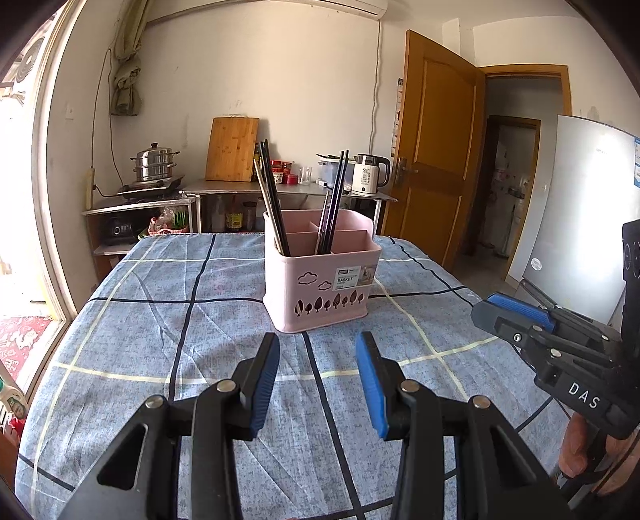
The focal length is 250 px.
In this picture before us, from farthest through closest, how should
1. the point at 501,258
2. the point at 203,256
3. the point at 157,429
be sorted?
the point at 501,258
the point at 203,256
the point at 157,429

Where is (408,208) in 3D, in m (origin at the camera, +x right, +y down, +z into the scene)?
(0.583, -0.347, 1.548)

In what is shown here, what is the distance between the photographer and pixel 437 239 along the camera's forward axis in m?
1.73

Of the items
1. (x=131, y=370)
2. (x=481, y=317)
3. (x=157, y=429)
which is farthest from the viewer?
(x=131, y=370)

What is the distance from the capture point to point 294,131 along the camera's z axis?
1.49 meters

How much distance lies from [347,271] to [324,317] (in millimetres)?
74

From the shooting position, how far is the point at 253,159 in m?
1.45

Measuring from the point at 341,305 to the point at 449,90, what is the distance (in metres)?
1.76

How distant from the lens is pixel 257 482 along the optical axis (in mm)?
131

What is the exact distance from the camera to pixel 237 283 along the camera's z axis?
0.40 meters

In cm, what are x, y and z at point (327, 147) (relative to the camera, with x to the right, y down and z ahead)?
(5.0, -77.9, 158.7)

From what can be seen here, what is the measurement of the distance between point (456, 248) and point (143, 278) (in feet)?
6.77

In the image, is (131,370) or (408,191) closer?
(131,370)

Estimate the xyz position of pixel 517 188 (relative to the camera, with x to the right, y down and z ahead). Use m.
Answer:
(3.096, -1.178, 2.842)

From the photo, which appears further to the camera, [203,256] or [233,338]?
[203,256]

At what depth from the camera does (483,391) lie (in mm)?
229

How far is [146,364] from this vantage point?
8.43 inches

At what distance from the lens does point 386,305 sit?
395 mm

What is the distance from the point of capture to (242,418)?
59 millimetres

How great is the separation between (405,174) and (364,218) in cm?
126.9

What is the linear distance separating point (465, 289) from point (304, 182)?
129.3 centimetres

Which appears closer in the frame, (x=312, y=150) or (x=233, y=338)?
(x=233, y=338)

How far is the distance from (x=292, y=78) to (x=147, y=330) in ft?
5.54
